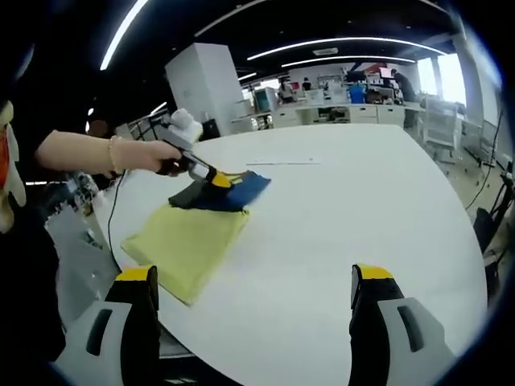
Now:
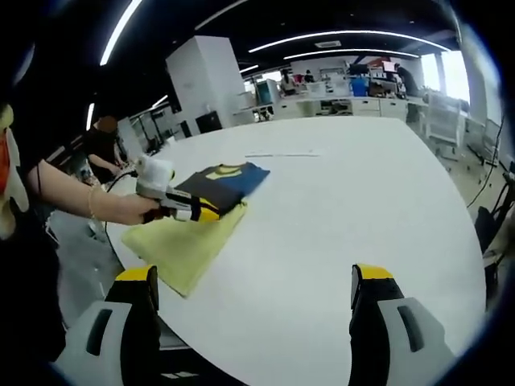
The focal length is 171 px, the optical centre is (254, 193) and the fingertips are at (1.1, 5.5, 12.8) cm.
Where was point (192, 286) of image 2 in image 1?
[196, 294]
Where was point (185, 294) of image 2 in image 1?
[189, 303]
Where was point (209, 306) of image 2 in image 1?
[214, 314]
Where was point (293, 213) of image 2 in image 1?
[295, 220]
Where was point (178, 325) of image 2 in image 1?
[181, 333]
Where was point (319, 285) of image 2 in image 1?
[322, 290]
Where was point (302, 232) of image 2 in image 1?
[305, 238]
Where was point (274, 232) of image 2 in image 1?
[277, 240]
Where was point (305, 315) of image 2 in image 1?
[309, 320]
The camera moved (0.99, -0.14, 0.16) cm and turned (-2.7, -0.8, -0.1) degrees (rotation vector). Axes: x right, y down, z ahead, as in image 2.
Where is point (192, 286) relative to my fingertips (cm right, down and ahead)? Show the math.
In image 1: (196, 294)
Lens distortion: too large to triangulate
Estimated depth ≈ 24.0 cm
Right of the camera ≈ -10.2 cm
Down from the camera ≈ 15.4 cm
From the fingertips = (right, down, depth) − fingertips = (-10.2, 15.4, 24.0) − (1.1, 5.5, 12.8) = (-11.3, 9.9, 11.2) cm
Is that point where the fingertips would close? no
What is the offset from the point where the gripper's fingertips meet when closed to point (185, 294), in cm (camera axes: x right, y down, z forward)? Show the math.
In image 1: (189, 303)
Lens distortion: too large to triangulate
Estimated depth ≈ 22.7 cm
Right of the camera ≈ -11.3 cm
Down from the camera ≈ 16.5 cm
From the fingertips = (right, down, depth) − fingertips = (-11.3, 16.5, 22.7) − (1.1, 5.5, 12.8) = (-12.4, 11.0, 9.9) cm
Is that point where the fingertips would close? no
